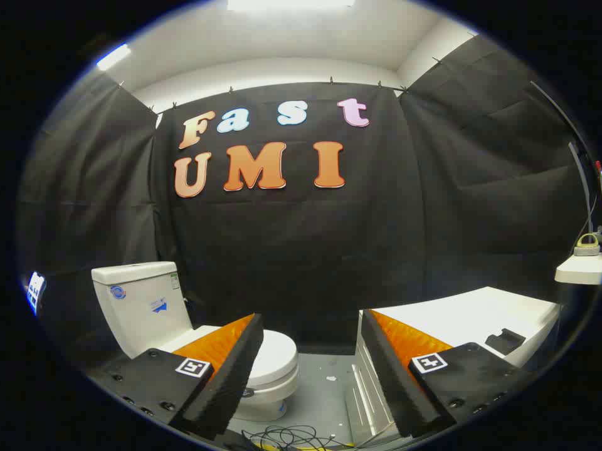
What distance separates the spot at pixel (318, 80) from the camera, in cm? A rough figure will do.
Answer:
122
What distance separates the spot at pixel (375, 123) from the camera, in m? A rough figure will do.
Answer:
1.13
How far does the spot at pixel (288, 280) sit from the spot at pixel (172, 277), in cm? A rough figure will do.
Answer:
66
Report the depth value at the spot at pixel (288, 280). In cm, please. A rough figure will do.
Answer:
117
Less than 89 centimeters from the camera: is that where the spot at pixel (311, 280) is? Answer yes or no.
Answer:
no
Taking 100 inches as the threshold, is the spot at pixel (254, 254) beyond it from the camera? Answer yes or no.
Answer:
no
